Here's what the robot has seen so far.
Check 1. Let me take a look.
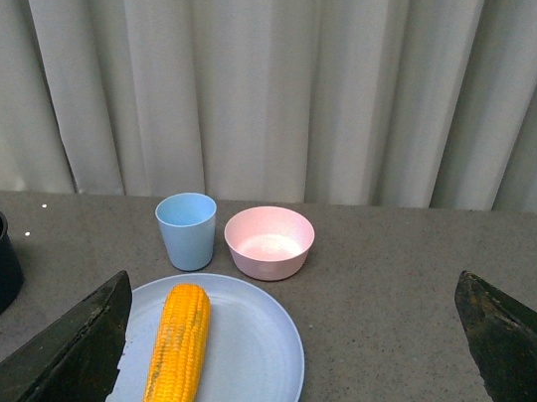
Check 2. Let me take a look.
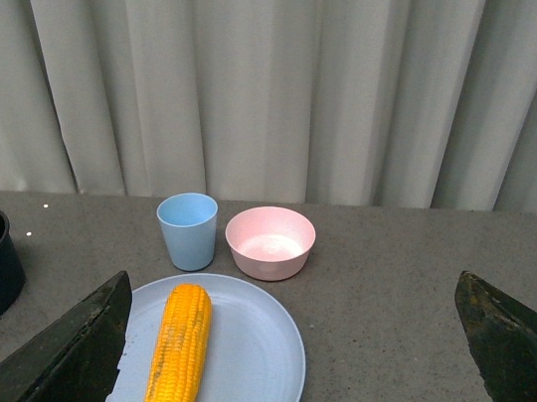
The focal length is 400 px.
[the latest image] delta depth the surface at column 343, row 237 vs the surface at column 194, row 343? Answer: 0.226 m
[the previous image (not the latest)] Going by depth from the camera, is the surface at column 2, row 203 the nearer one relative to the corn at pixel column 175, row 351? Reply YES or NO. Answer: NO
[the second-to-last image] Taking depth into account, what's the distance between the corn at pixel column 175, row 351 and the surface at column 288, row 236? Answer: 0.259 m
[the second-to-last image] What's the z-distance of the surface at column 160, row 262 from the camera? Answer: 0.545 m
